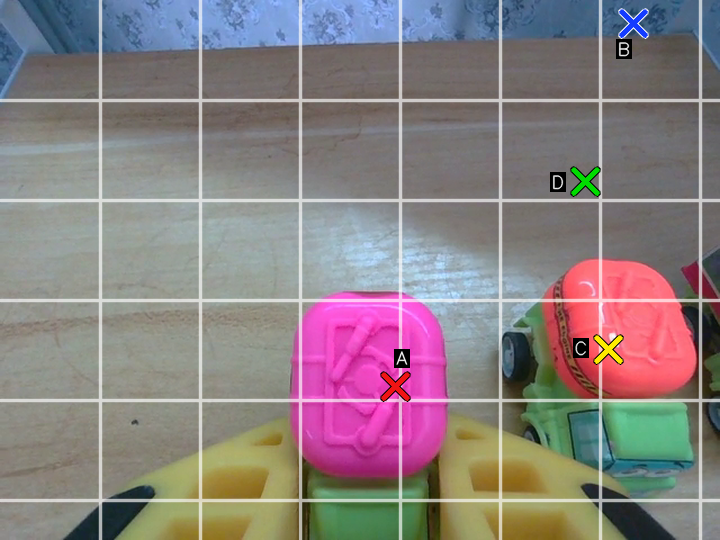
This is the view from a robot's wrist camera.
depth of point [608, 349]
8.5 cm

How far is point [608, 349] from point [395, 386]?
4.7 cm

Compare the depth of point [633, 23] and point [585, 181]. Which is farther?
point [633, 23]

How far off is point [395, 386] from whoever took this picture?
6.6 cm

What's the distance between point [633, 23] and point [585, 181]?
31.8 cm

